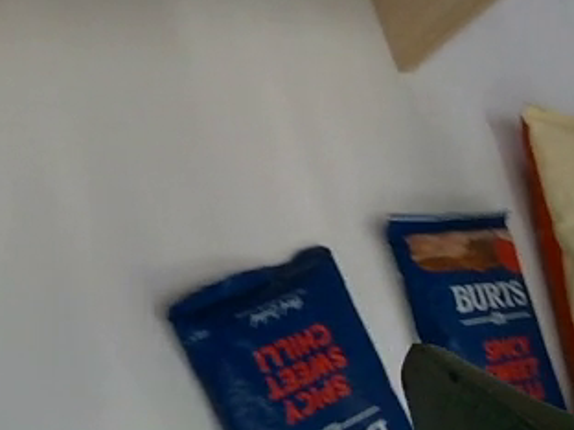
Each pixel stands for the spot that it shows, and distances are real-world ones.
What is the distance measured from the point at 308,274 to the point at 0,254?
7.55 inches

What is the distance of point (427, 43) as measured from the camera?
60.5 centimetres

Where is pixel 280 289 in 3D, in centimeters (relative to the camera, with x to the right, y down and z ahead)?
(-0.5, 4.7, 44.8)

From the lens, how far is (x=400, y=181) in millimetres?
574

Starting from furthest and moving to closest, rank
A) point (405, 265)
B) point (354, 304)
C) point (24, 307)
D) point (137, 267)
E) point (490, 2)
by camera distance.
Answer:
point (490, 2) → point (405, 265) → point (354, 304) → point (137, 267) → point (24, 307)

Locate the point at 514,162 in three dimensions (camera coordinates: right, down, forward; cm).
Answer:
(19.9, -4.5, 66.3)

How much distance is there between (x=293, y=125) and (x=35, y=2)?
19.7 cm

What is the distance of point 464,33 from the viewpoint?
700 millimetres

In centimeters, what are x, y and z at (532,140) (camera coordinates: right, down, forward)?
(20.4, -6.1, 63.0)

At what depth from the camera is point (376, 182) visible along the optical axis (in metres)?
0.559

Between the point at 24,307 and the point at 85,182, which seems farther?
the point at 85,182

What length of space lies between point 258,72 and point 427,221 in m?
0.166

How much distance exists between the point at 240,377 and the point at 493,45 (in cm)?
46.1

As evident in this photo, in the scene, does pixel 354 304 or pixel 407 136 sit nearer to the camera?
pixel 354 304

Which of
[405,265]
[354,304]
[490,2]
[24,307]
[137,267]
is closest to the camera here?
[24,307]

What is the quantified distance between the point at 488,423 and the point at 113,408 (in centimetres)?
30.7

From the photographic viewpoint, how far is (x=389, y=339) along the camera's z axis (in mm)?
504

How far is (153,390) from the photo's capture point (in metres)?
0.397

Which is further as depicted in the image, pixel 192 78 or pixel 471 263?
pixel 471 263

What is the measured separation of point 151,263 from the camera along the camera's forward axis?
42.8 centimetres

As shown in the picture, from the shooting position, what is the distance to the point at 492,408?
10.9cm

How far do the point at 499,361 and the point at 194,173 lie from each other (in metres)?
0.253

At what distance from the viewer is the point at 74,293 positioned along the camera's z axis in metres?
0.394
